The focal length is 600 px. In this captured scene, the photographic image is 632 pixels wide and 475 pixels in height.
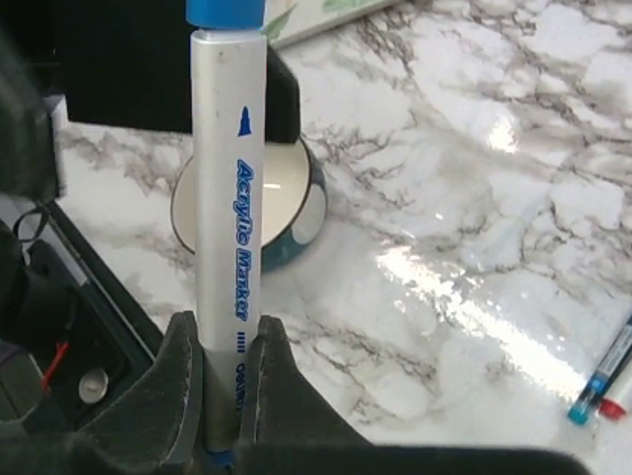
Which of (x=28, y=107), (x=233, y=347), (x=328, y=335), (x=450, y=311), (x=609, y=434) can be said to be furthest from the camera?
(x=328, y=335)

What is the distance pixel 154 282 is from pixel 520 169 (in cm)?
29.8

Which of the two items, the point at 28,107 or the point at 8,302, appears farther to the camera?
the point at 8,302

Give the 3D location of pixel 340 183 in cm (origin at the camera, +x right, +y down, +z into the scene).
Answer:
(1.8, -4.1, 46.4)

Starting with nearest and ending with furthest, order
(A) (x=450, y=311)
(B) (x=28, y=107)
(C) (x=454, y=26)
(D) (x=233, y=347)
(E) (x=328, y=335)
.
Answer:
(B) (x=28, y=107) < (D) (x=233, y=347) < (A) (x=450, y=311) < (E) (x=328, y=335) < (C) (x=454, y=26)

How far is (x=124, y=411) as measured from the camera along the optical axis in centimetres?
8.5

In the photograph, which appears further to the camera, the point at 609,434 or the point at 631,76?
the point at 631,76

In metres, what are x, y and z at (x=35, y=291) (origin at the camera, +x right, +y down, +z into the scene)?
(-0.230, 0.044, 0.470)

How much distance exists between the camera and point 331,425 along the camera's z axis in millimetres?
81

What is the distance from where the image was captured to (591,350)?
346 millimetres

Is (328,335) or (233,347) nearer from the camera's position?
(233,347)

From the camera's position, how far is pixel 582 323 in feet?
1.160

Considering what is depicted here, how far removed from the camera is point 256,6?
0.090 m

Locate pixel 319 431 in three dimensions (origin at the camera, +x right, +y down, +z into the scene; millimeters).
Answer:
(0, 26, 78)

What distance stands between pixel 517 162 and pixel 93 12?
1.085 ft

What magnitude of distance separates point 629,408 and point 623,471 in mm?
32

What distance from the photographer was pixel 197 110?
0.095 m

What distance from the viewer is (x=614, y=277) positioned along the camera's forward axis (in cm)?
35.7

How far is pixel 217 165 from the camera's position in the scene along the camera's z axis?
97 mm

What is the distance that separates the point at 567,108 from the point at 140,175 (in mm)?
366

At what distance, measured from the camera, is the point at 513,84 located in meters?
0.439

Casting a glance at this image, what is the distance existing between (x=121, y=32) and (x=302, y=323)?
31.3 centimetres
